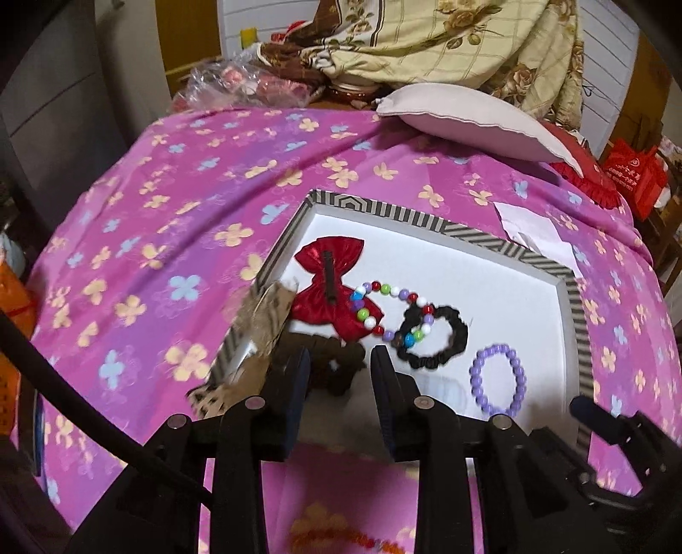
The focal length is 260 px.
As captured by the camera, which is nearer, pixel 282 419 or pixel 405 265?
pixel 282 419

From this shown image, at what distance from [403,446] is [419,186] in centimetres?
33.9

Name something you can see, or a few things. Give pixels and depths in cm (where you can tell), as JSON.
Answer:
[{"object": "purple bead bracelet", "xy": [496, 379]}, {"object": "black scrunchie", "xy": [456, 341], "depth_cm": 20.6}, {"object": "floral quilt", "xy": [448, 38]}, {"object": "multicoloured bead bracelet", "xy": [385, 290]}, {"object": "brown leopard-print hair tie", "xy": [341, 366]}, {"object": "pale pink pillow", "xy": [477, 124], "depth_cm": 31.5}]

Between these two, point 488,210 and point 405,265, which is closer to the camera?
point 405,265

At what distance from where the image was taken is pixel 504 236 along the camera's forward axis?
30.0cm

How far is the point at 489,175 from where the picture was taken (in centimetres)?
36.5

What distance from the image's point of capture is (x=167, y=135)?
42.1 cm

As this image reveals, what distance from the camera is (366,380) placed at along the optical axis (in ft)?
0.567

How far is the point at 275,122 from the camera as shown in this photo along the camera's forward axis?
469 millimetres

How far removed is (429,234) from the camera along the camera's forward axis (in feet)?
0.880

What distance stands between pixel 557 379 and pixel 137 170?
74.1cm

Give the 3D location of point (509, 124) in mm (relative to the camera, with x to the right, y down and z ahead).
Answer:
(281, -270, 309)

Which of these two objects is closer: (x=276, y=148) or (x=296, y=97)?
(x=276, y=148)

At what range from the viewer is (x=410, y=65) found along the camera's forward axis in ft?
1.775

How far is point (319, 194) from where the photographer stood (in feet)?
0.894

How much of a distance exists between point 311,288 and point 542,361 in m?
0.245

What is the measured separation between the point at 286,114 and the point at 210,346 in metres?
0.520

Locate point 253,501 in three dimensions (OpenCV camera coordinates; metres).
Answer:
(-0.019, 0.048, 0.041)
